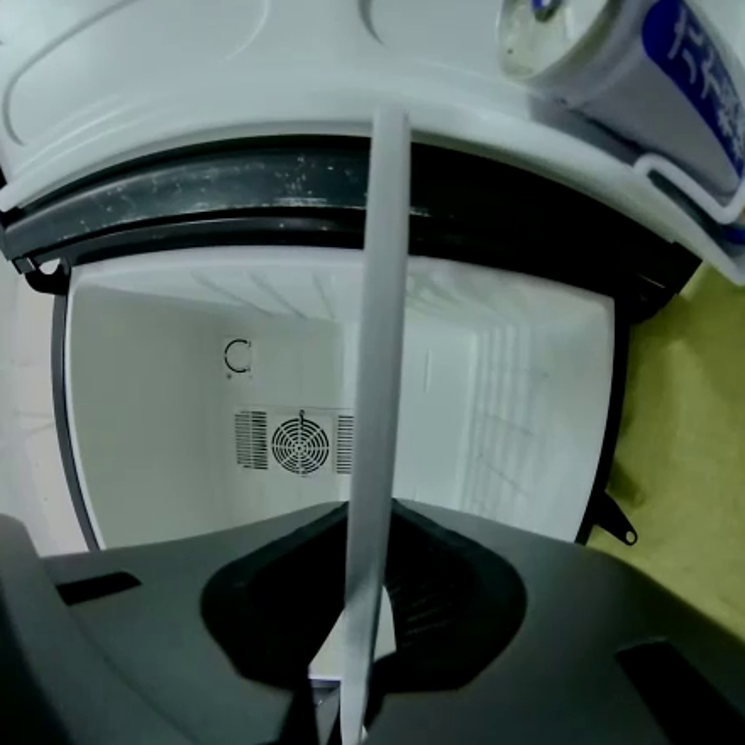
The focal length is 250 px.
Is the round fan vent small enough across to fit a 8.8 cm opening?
yes
